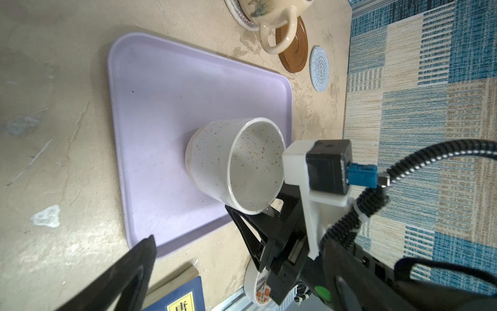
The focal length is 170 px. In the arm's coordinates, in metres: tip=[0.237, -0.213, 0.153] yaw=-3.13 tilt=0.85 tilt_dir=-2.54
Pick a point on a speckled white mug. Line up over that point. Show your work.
Speckled white mug: pixel (215, 158)
Going straight down, the gripper lands at: (151, 196)
Offset right in the image ≈ 0.033 m
Offset up in the image ≈ 0.042 m
Image right, in the arm's axes = (cos(yaw), sin(yaw)) = (cos(-3.13), sin(-3.13)) = (-1.000, -0.012)
Image up, in the arm's axes = (-sin(yaw), cos(yaw)) = (0.012, -1.000)
Move = offset right · image right + offset up · image up = 0.033 · (-1.000, -0.012) + 0.042 · (0.012, -1.000) = (-0.032, -0.042) m
Target = tip + move = (0.237, -0.213) + (-0.032, -0.042) = (0.205, -0.255) m
Length of the move = √((-0.032)² + (-0.042)²) = 0.053 m
Lined up to begin with (within 0.02 m)? 0.053 ≥ 0.02, so no
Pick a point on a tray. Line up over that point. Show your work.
Tray: pixel (150, 107)
Going straight down, the gripper lands at: (151, 196)
Offset right in the image ≈ -0.001 m
Offset up in the image ≈ 0.091 m
Image right, in the arm's axes = (cos(yaw), sin(yaw)) = (cos(-3.13), sin(-3.13)) = (-1.000, -0.012)
Image up, in the arm's axes = (-sin(yaw), cos(yaw)) = (0.012, -1.000)
Move = offset right · image right + offset up · image up = -0.001 · (-1.000, -0.012) + 0.091 · (0.012, -1.000) = (0.002, -0.091) m
Target = tip + move = (0.237, -0.213) + (0.002, -0.091) = (0.239, -0.304) m
Length of the move = √(0.002² + (-0.091)²) = 0.091 m
Lined up to begin with (within 0.02 m)? 0.091 ≥ 0.02, so no
